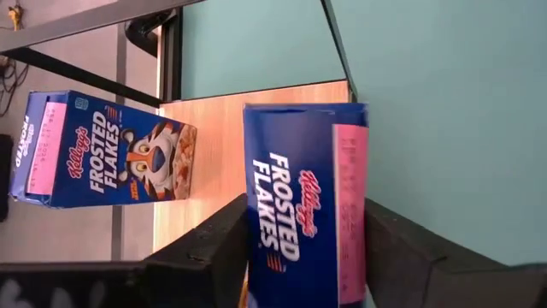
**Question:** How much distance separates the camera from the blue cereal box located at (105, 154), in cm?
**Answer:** 18.8 cm.

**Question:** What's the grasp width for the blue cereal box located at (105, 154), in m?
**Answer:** Somewhere near 0.070 m.

